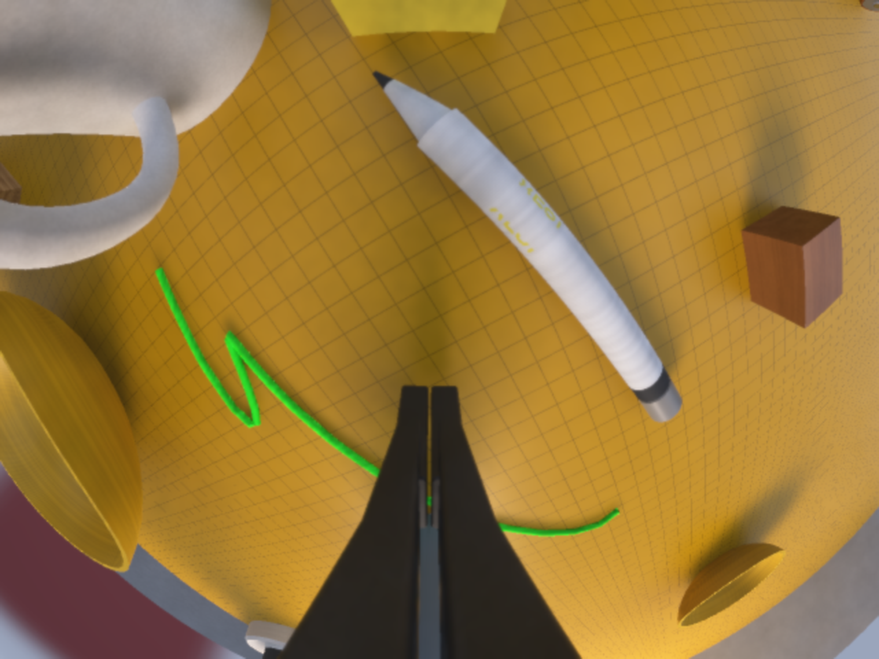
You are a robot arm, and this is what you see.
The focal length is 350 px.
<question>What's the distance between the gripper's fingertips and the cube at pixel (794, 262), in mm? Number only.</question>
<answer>128</answer>
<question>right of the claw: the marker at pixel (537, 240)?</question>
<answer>yes</answer>
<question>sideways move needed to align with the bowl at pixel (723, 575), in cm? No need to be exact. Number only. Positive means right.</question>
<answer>+20</answer>
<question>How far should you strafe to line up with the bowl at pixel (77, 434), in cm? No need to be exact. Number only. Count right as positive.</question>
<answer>-12</answer>
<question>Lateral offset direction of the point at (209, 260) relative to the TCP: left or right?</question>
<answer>left</answer>
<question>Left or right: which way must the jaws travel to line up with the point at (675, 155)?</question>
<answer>right</answer>
